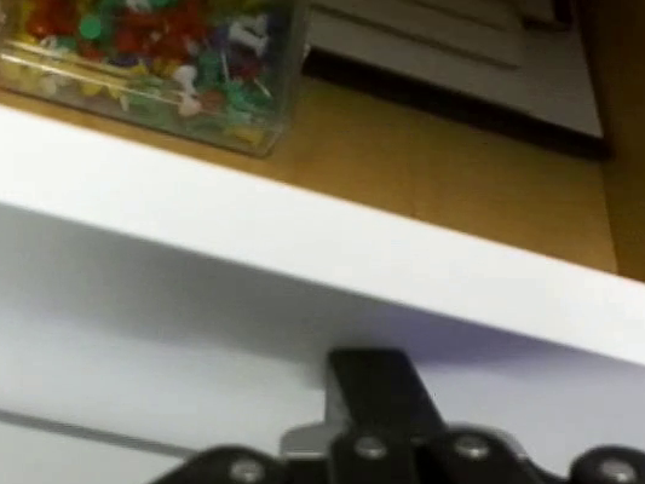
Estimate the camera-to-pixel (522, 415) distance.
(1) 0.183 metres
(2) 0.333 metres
1
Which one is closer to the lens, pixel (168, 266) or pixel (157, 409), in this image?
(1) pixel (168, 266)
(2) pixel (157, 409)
1
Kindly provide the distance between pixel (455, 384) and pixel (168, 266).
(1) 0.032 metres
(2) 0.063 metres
2
